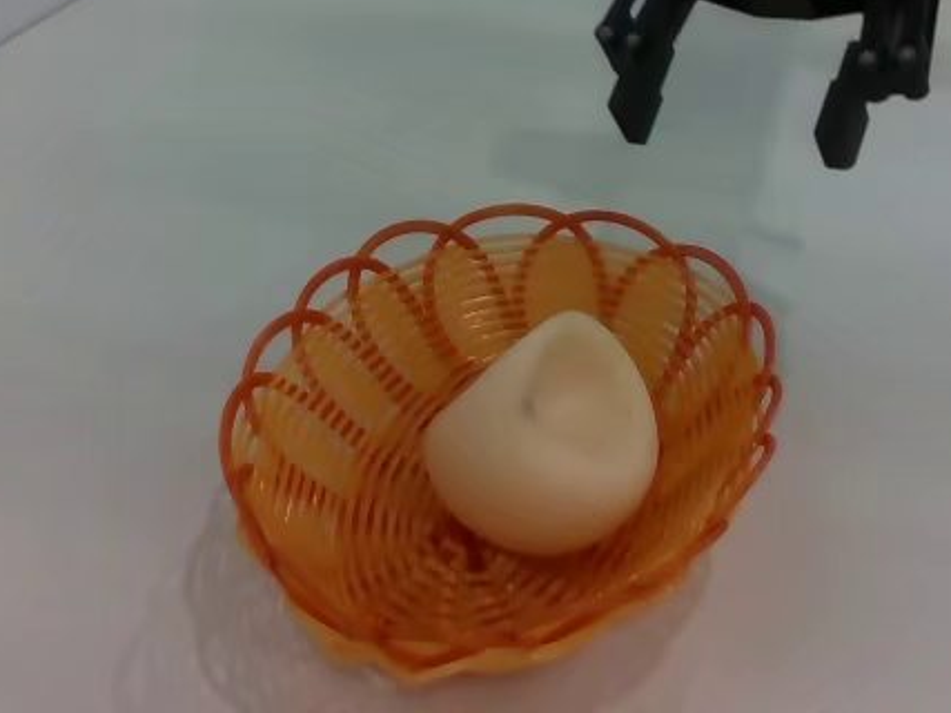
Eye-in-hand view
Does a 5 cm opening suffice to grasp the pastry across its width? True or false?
false

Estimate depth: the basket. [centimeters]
40.3 cm

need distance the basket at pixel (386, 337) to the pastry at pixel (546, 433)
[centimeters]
7.5 cm

